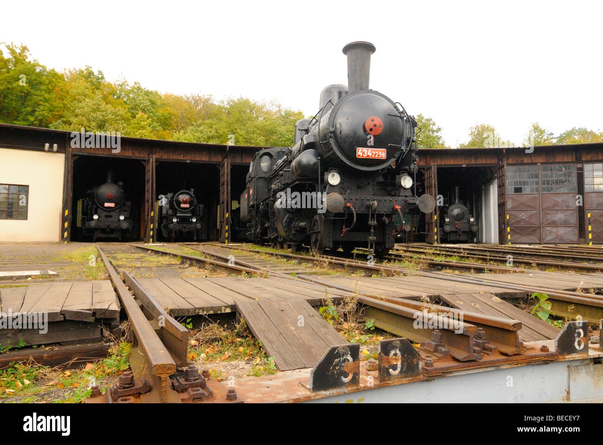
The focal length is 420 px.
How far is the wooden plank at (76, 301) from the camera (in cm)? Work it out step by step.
Endpoints: (78, 282), (78, 320)
Physical size ~ 26.7 cm
Size in pixels = 320 - 282 = 38 px
Depth = focal length * physical size / size in pixels = 420 * 26.7 / 38 = 295.1 cm
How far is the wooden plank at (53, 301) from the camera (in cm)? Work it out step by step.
Endpoints: (59, 282), (49, 320)
Physical size ~ 28.7 cm
Size in pixels = sqrt((59 - 49)**2 + (320 - 282)**2) = 39 px
Depth = focal length * physical size / size in pixels = 420 * 28.7 / 39 = 309.1 cm
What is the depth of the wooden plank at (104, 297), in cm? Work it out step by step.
Endpoints: (106, 280), (106, 318)
Physical size ~ 28.2 cm
Size in pixels = 318 - 280 = 38 px
Depth = focal length * physical size / size in pixels = 420 * 28.2 / 38 = 311.7 cm
